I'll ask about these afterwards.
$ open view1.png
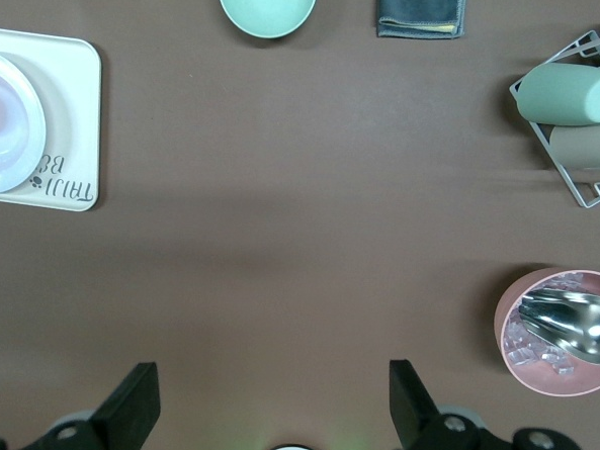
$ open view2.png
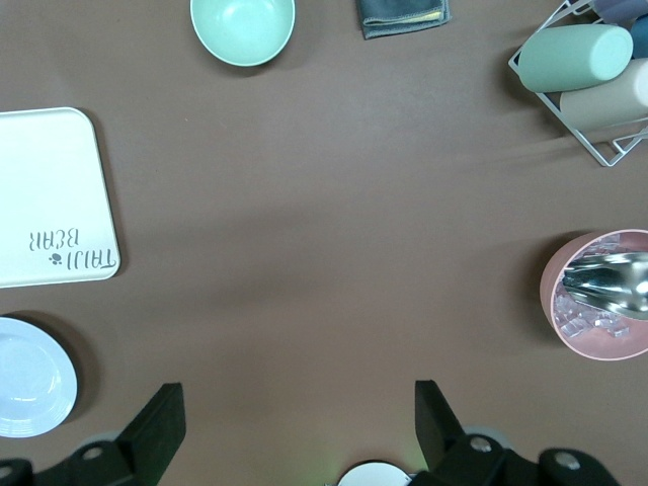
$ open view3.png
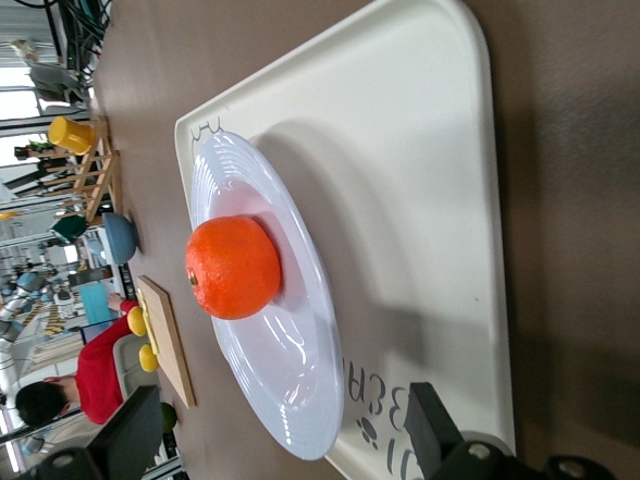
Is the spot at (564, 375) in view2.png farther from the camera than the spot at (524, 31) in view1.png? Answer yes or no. Yes
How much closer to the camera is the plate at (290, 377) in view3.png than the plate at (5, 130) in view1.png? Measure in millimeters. 305 millimetres
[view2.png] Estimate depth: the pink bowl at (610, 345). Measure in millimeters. 605 millimetres
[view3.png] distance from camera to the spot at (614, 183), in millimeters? 118 millimetres
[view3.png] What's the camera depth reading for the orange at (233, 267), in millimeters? 278 millimetres
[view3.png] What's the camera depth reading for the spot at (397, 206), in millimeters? 191 millimetres
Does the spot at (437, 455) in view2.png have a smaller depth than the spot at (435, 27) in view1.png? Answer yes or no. Yes
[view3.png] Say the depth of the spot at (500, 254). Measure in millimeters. 151 millimetres
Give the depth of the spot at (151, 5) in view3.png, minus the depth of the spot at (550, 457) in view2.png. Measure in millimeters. 353 millimetres
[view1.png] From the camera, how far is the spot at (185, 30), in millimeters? 585 millimetres
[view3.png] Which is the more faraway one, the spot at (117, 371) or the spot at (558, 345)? The spot at (117, 371)
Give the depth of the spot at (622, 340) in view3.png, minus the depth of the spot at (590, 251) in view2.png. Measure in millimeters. -465 millimetres
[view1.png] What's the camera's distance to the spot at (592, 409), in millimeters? 676 millimetres
